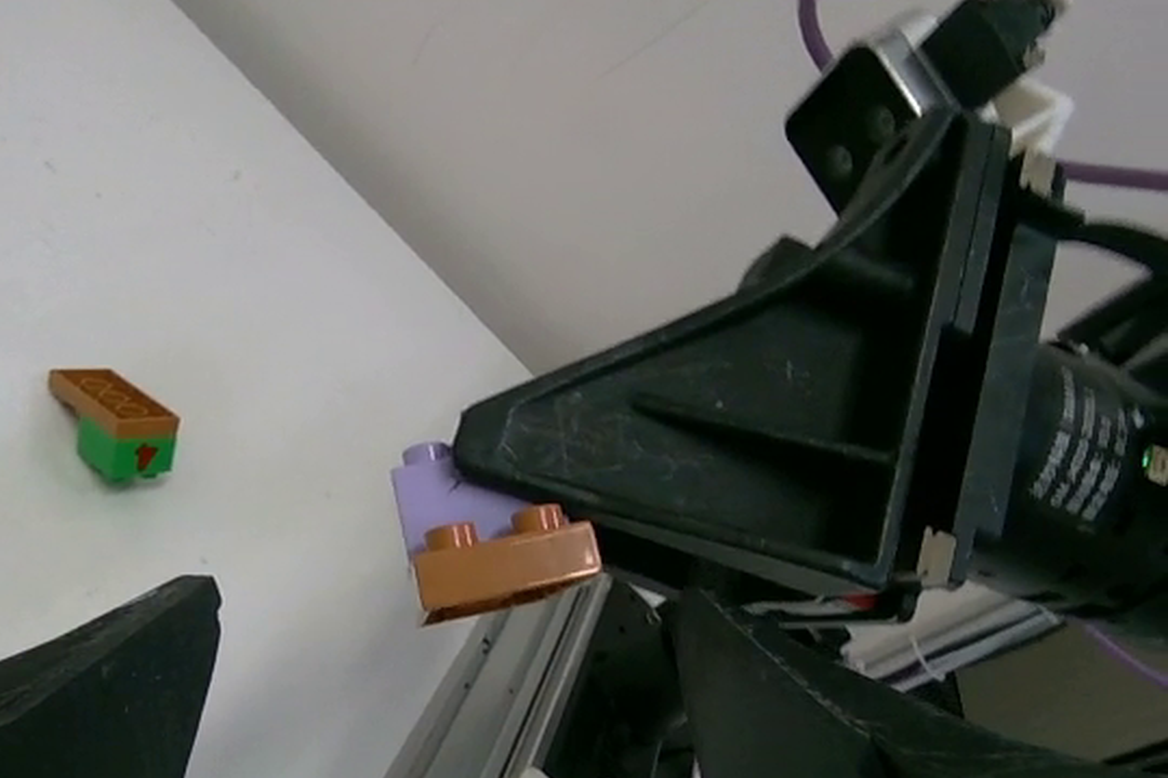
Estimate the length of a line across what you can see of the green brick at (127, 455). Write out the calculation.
Physical size ≈ 4.1 cm
Opposite edges: (78, 444), (169, 465)
Apparent size = √((169 − 78)² + (465 − 444)²) = 93 px
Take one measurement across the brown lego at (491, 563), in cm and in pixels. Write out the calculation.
Physical size ≈ 3.2 cm
Opposite edges: (417, 579), (595, 541)
Apparent size = √((595 − 417)² + (579 − 541)²) = 182 px
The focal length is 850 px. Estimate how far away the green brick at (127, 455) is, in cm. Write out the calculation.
Depth = focal length × physical size ÷ apparent size = 850 × 4.1 ÷ 93 = 37.5 cm
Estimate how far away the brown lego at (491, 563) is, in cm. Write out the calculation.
Depth = focal length × physical size ÷ apparent size = 850 × 3.2 ÷ 182 = 14.9 cm
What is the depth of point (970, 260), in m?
0.159
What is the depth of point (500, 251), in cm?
74.4
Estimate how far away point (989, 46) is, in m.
0.203
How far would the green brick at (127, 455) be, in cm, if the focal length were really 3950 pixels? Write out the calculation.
Depth = focal length × physical size ÷ apparent size = 3950 × 4.1 ÷ 93 = 174.1 cm
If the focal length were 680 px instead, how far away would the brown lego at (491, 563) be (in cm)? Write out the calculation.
Depth = focal length × physical size ÷ apparent size = 680 × 3.2 ÷ 182 = 12.0 cm
